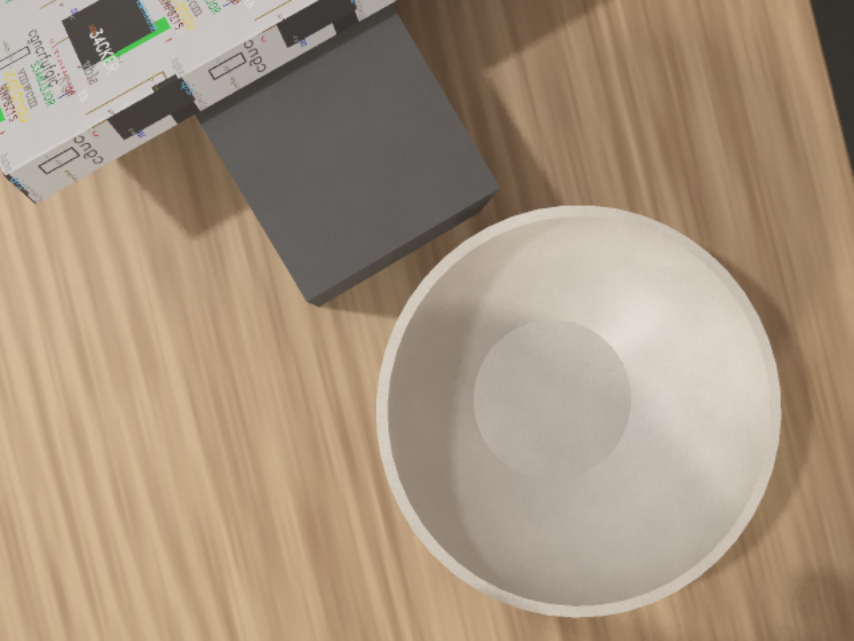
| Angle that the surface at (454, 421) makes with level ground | 38 degrees |
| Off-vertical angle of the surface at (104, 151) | 29 degrees |
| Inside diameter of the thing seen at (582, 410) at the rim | 11.3 cm |
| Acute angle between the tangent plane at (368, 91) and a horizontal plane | 0 degrees |
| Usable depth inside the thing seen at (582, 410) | 3.7 cm |
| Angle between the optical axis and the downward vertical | 4 degrees |
